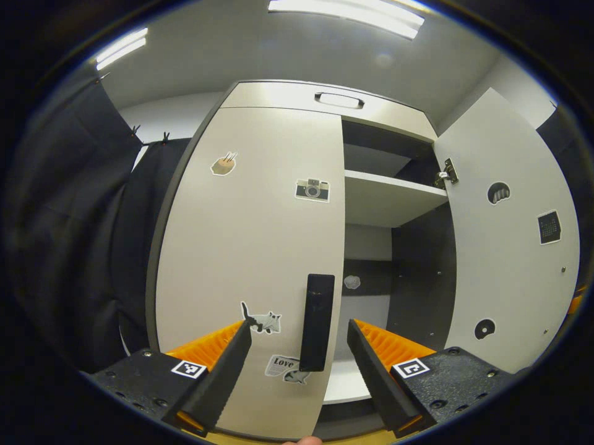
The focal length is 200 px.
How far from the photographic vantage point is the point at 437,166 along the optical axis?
34.6cm

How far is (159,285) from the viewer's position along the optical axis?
213 millimetres

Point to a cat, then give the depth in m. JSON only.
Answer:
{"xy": [265, 321], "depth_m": 0.216}

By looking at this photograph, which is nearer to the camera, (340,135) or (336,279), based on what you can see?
(336,279)

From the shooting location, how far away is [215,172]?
0.276 metres

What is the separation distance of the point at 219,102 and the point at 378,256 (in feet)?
2.041

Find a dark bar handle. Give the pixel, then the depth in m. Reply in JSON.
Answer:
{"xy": [318, 321], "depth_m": 0.193}

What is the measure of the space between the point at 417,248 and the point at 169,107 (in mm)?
2080

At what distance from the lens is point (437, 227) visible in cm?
35.5

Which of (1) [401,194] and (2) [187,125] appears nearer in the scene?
(1) [401,194]

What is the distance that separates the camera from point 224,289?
8.82 inches

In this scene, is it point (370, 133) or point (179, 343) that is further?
point (370, 133)

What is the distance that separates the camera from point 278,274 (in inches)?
9.30

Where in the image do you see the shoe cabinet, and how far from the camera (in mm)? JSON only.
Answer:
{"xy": [333, 102], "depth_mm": 363}

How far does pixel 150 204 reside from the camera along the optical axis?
706 mm

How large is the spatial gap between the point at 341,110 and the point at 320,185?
22.7 cm

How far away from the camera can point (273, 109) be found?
1.118ft

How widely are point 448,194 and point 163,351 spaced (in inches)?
22.94

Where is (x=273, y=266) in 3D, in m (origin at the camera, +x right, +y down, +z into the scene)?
(-0.029, 0.061, 0.239)

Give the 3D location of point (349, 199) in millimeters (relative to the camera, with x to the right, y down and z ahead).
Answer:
(105, -52, 387)
